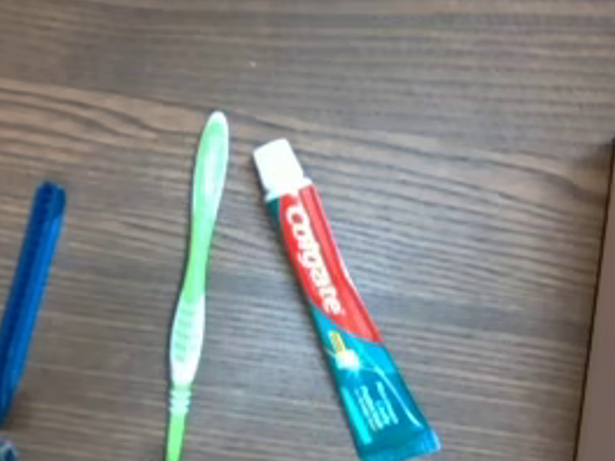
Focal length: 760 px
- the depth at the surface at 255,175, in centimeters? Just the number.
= 33.3
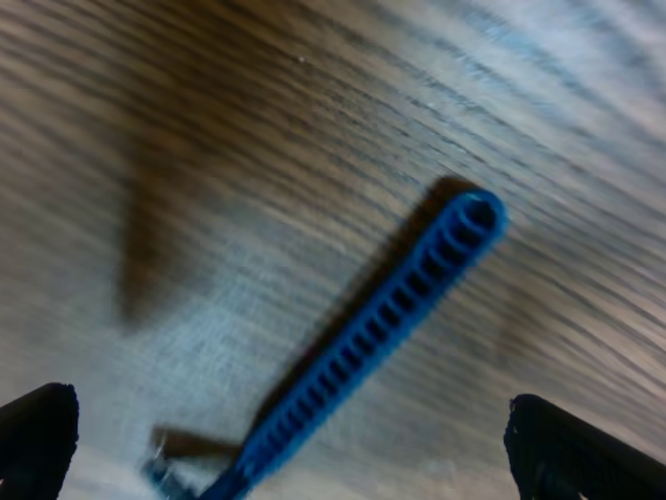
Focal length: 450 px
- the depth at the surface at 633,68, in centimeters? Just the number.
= 8.5
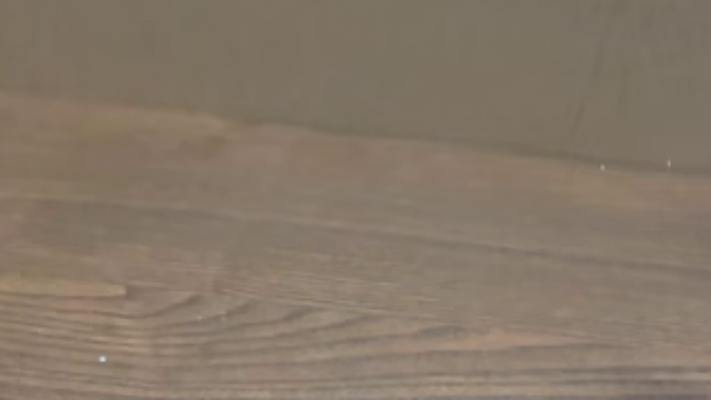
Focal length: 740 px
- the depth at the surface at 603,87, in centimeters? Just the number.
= 61.3
